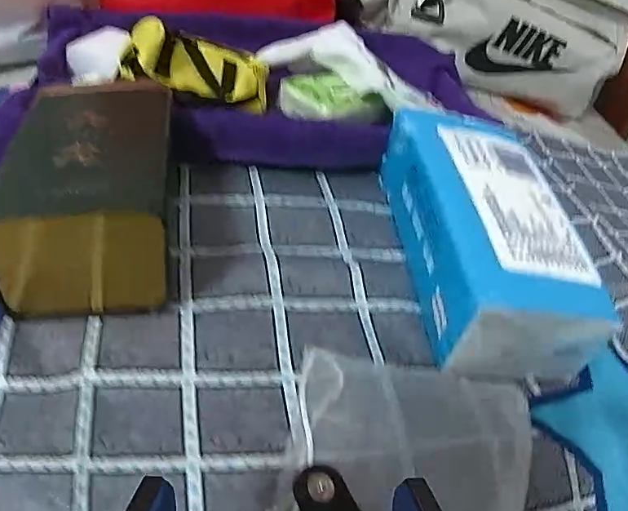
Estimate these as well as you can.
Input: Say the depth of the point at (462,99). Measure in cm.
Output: Approximately 40.2cm
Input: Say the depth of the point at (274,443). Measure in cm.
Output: Approximately 18.5cm
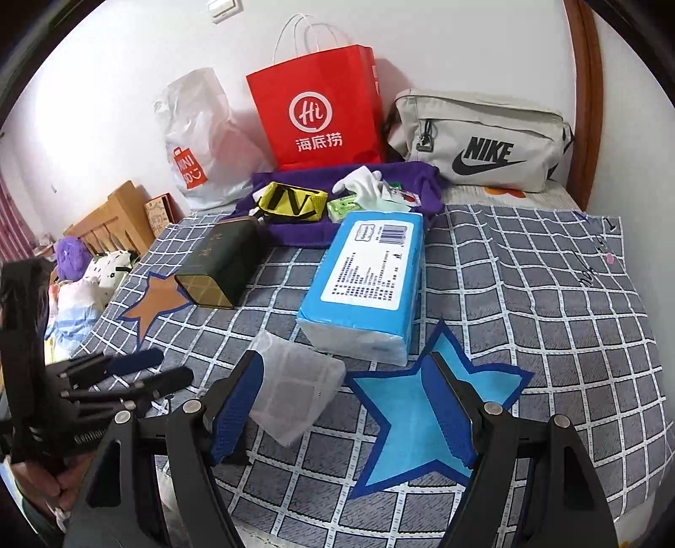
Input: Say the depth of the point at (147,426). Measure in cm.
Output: Approximately 6.1cm
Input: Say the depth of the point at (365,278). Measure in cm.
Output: Approximately 21.8cm
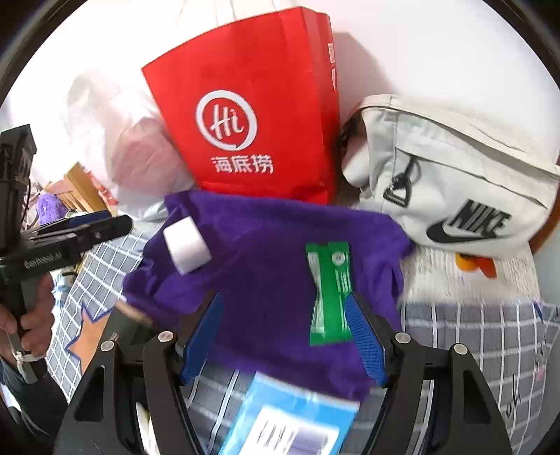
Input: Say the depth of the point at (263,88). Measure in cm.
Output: Approximately 17.9cm
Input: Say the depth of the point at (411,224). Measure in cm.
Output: Approximately 22.9cm
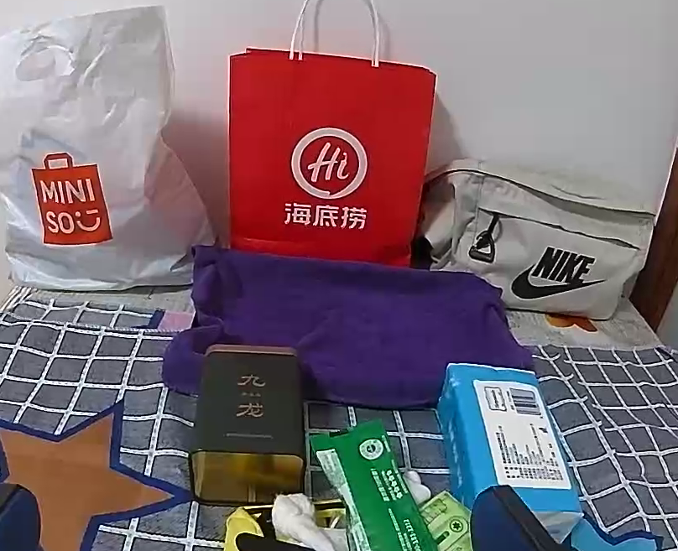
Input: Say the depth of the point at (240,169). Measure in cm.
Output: Approximately 57.9cm
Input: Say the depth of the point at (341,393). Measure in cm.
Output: Approximately 45.0cm
